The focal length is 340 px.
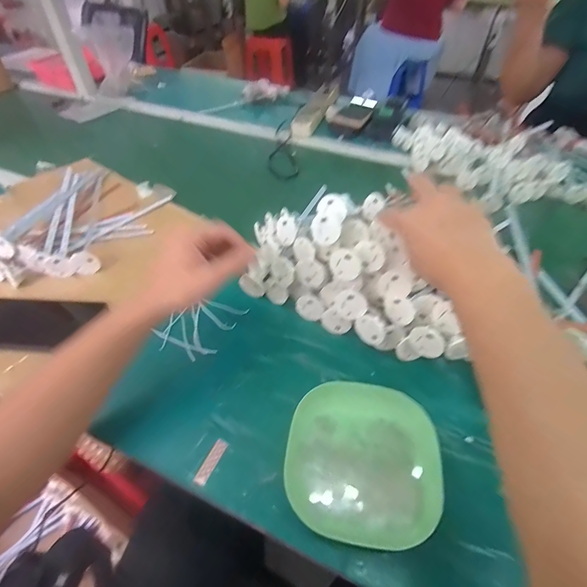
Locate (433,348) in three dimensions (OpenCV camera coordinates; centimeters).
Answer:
(15.5, 6.1, 38.1)

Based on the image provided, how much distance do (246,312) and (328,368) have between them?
138mm

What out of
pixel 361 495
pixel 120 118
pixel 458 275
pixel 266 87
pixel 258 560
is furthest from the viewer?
pixel 266 87

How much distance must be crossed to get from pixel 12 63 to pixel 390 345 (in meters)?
1.961

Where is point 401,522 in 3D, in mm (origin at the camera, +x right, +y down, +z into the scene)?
(94, 200, 300)

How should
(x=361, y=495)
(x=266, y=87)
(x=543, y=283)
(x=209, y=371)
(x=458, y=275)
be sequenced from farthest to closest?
(x=266, y=87)
(x=543, y=283)
(x=209, y=371)
(x=361, y=495)
(x=458, y=275)

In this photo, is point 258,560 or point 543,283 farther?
point 258,560

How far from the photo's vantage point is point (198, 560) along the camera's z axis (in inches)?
21.04

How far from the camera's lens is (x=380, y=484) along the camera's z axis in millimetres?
328

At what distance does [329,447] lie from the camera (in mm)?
356

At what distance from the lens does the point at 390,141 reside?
2.797 ft

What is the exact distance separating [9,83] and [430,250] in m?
1.560

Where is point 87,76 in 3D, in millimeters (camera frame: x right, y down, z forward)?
(-634, -668, 1058)

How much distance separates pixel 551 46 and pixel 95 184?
1.193 meters

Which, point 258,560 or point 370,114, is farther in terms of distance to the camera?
point 370,114

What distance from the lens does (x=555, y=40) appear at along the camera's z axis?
926 mm

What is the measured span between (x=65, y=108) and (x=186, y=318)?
3.230 ft

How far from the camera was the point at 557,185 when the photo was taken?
706 mm

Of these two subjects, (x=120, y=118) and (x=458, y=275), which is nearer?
(x=458, y=275)

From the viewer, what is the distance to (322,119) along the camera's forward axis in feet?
3.051

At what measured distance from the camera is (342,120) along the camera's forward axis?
86.4cm

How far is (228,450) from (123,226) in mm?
446

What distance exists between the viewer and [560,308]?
44.8 cm
